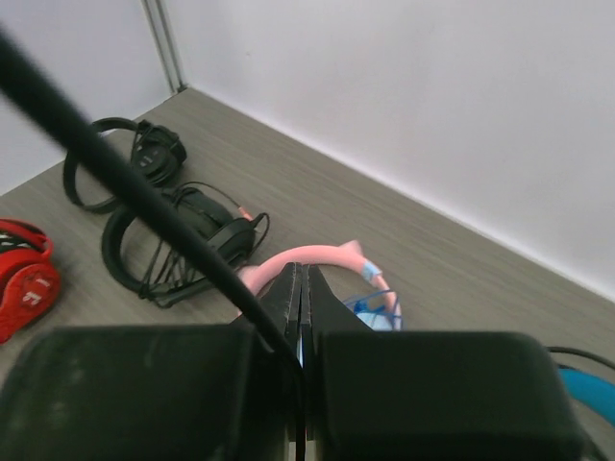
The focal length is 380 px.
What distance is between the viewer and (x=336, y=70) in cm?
52.4

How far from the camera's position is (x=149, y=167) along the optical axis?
1.723 ft

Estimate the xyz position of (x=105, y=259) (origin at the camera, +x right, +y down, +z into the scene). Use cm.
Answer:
(-24.8, 3.6, 45.5)

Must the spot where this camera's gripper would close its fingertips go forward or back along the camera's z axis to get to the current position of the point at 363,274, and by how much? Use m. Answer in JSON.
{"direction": "forward", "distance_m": 0.311}

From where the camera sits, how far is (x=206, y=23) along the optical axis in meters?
0.629

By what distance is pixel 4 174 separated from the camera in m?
0.610

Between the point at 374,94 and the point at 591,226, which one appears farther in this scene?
the point at 374,94

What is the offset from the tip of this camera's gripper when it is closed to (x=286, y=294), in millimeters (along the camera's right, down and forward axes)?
(-4, 1, -41)

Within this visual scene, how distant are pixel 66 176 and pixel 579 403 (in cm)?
70.6

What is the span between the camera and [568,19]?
33.3 centimetres

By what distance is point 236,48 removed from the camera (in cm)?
62.0

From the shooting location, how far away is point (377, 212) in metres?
0.550

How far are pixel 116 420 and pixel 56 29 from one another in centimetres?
73.3

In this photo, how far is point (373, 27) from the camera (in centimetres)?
45.1

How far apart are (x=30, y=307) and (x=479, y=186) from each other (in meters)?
0.560

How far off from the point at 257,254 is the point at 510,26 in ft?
1.241

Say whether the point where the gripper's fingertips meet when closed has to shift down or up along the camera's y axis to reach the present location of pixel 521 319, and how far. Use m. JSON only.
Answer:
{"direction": "down", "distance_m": 0.089}

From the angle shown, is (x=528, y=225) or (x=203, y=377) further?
(x=528, y=225)

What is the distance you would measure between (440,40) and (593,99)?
0.162 meters

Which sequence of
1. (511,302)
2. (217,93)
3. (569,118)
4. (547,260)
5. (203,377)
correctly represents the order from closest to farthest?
(203,377) < (569,118) < (511,302) < (547,260) < (217,93)

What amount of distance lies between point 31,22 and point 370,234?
581 millimetres

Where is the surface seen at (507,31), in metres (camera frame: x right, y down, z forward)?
(0.196, -0.196, 0.367)

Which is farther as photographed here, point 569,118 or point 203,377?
point 569,118

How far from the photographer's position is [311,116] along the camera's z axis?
2.008 ft

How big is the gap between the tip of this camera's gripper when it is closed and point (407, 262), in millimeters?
372

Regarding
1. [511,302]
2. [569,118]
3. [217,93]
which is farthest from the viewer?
[217,93]

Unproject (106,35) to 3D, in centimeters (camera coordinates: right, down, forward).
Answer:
(-34.4, -33.1, 63.1)
